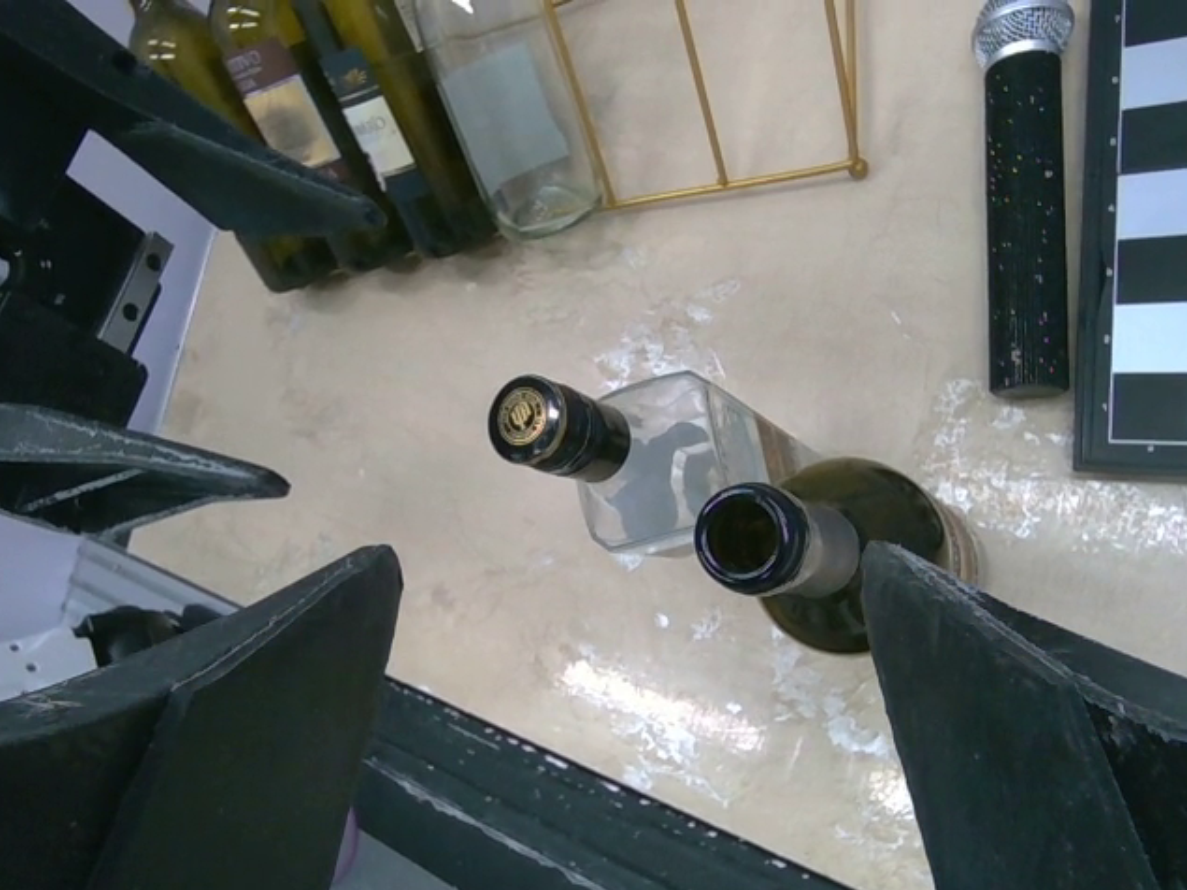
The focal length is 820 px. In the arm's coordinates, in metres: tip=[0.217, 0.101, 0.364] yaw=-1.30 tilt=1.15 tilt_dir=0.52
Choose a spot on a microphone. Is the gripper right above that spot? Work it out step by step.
Microphone: pixel (1021, 227)
Going straight down, the gripper lands at: (843, 643)
Gap right in the picture ~ 0.077 m
Gap up in the picture ~ 0.220 m
Picture right, in the arm's axes = (cos(yaw), sin(yaw)) = (cos(-1.30), sin(-1.30)) = (0.267, -0.964)
Picture up, in the arm's axes = (-sin(yaw), cos(yaw)) = (0.964, 0.267)
Move = gap right * picture right + gap up * picture up = 0.077 * (0.267, -0.964) + 0.220 * (0.964, 0.267) = (0.233, -0.015) m
Goal = tip + move = (0.217, 0.101) + (0.233, -0.015) = (0.450, 0.086) m
Distance to move = sqrt(0.233**2 + (-0.015)**2) = 0.233 m
Lined up (within 0.02 m)? 0.233 >= 0.02, so no
